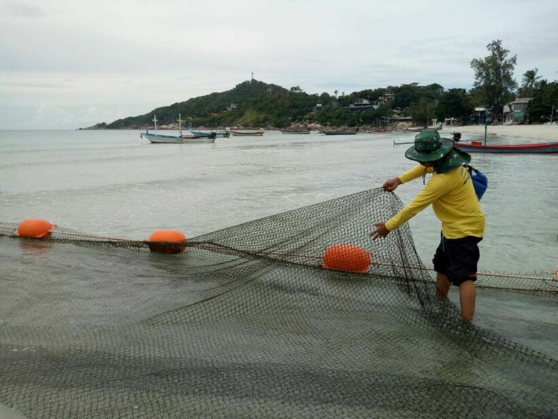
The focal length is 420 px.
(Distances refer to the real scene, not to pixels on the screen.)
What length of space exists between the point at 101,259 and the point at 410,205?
15.4ft

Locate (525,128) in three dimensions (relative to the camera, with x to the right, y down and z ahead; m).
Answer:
(34.98, -11.48, 59.97)

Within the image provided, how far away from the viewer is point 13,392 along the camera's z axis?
2.71 metres

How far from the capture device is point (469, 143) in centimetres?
3556

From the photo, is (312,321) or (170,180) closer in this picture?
(312,321)

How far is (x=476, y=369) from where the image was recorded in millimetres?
3070

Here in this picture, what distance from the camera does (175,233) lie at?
6629 millimetres

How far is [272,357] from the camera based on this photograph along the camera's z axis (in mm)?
3207

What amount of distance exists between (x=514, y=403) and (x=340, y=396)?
41.8 inches

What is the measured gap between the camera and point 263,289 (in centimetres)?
485

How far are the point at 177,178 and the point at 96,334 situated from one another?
19.3 metres

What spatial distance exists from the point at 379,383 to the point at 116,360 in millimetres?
1884

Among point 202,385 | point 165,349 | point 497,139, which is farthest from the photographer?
point 497,139

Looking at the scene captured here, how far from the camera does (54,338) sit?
351 centimetres

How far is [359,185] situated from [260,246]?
1399 centimetres

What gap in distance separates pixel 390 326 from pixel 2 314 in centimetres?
368

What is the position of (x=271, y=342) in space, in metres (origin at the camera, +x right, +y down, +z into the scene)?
(-0.06, 1.10, 3.50)

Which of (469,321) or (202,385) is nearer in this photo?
(202,385)

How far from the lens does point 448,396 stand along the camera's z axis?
2672 millimetres

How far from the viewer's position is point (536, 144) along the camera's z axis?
29.6 meters

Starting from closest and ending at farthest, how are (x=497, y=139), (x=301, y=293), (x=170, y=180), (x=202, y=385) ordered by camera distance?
(x=202, y=385), (x=301, y=293), (x=170, y=180), (x=497, y=139)

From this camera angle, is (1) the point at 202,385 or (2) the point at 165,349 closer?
(1) the point at 202,385

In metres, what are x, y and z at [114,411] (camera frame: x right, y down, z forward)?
(-0.99, 1.21, 2.54)
